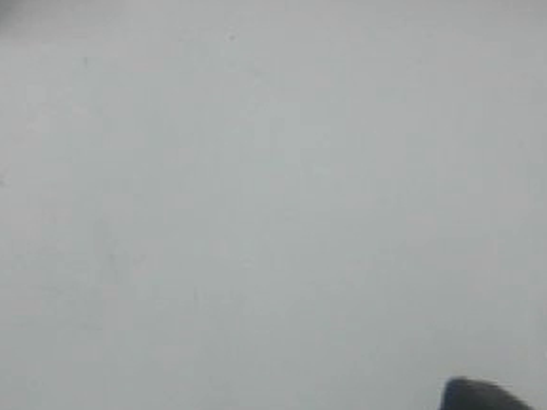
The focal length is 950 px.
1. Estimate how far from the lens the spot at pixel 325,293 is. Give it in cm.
44.4 centimetres
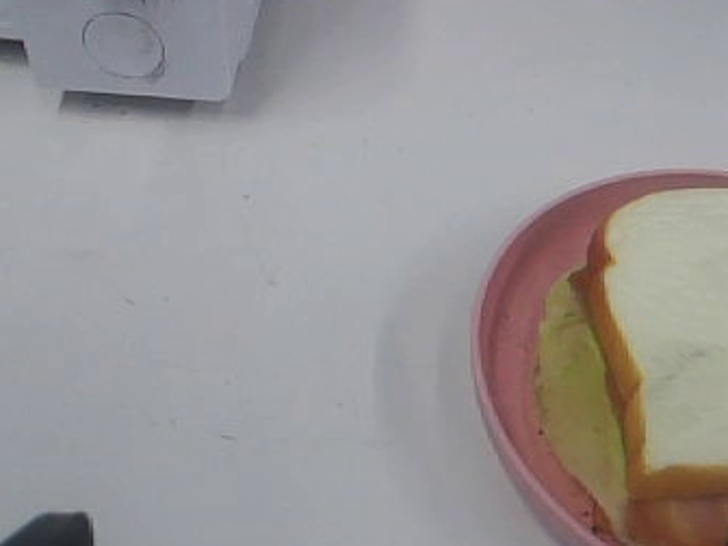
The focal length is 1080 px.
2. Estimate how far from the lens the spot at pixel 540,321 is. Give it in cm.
43.9 centimetres
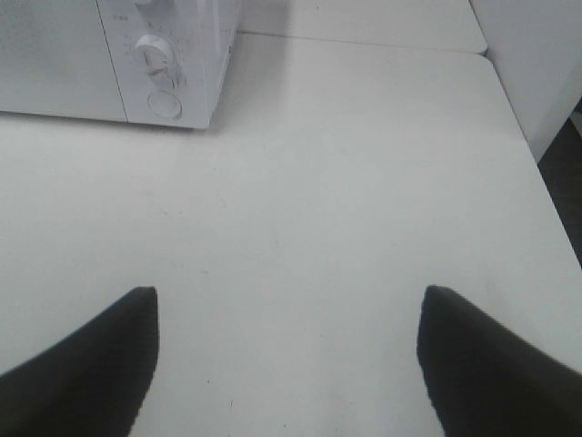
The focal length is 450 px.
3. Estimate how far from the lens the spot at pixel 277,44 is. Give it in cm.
67.8 centimetres
